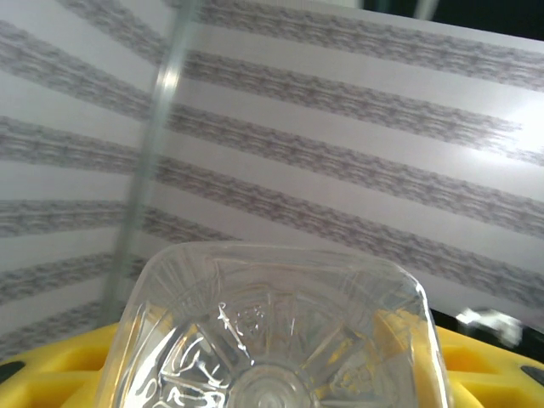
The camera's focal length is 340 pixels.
Please report the distance between the lens and the spot at pixel [405, 124]. In centimetres, please. Use a full sentence.
The distance between the lens and the spot at pixel [405, 124] is 69.1 centimetres.
Report the point-to-point distance between the spot at pixel [144, 54] and the spot at pixel [405, 124]. In centimetres, please. Use a full sentence.
Measured in 3D, the distance from the spot at pixel [144, 54] to the spot at pixel [405, 124] is 59.2 centimetres.
Tell me the distance from the viewpoint to the spot at pixel [490, 107]. In centimetres, please. Use a full sentence.
The camera is separated from the spot at pixel [490, 107] by 65.0 centimetres.
Is the separation between the spot at pixel [464, 206] and the camera under 120 centimetres?
Yes.
How far is the spot at pixel [423, 276] from where the picture was taken? In centimetres, please. Use a full sentence.
Relative to the camera, the spot at pixel [423, 276] sits at a depth of 69.2 centimetres.
How far into the scene is the spot at pixel [285, 127], counting from the camera? In centimetres, please. Use a full sentence.
Relative to the camera, the spot at pixel [285, 127] sits at a depth of 75.8 centimetres.
How far are the spot at pixel [464, 206] and the spot at pixel [285, 127] from each other? In centimetres, please. Use a full sentence.
The segment joining the spot at pixel [464, 206] and the spot at pixel [285, 127] has a length of 40.8 centimetres.
What distance is the spot at pixel [98, 240] from the camera at? In centimetres, please. Use a full sentence.
The spot at pixel [98, 240] has a depth from the camera of 79.5 centimetres.
